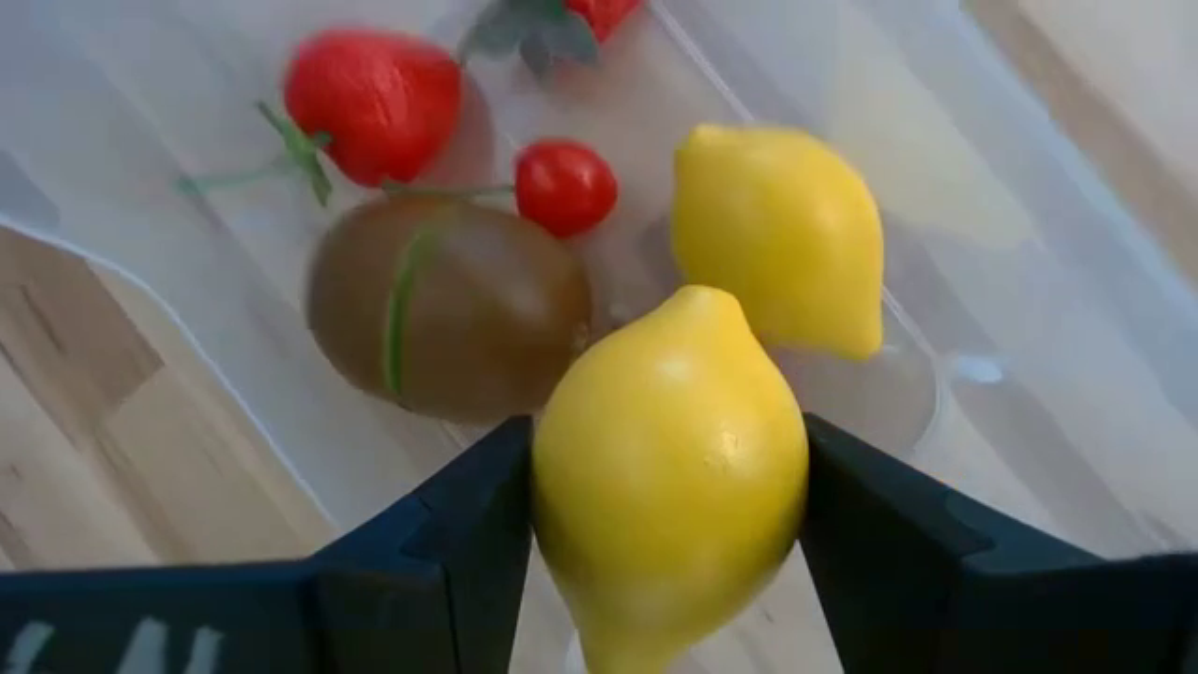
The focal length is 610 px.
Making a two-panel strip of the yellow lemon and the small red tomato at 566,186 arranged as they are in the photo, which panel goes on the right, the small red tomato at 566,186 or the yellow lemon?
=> the yellow lemon
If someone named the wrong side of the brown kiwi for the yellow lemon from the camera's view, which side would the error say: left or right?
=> left
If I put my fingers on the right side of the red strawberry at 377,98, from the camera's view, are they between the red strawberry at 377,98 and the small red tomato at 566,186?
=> yes
